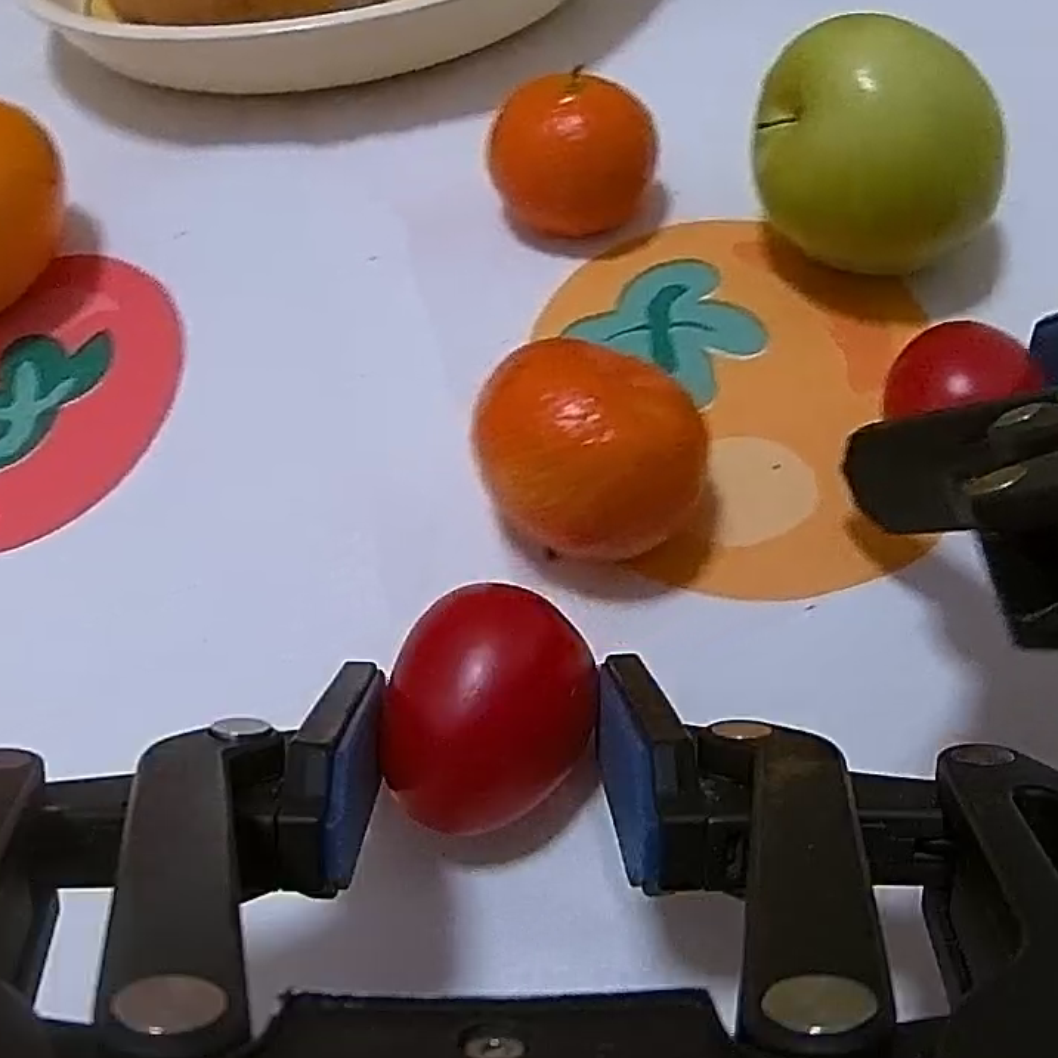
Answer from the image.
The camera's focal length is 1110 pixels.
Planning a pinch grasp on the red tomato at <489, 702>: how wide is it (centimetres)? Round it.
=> Around 3 cm across.
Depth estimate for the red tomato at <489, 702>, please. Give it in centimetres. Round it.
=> It's 14 cm away.
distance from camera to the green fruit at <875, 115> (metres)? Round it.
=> Depth: 0.20 m.
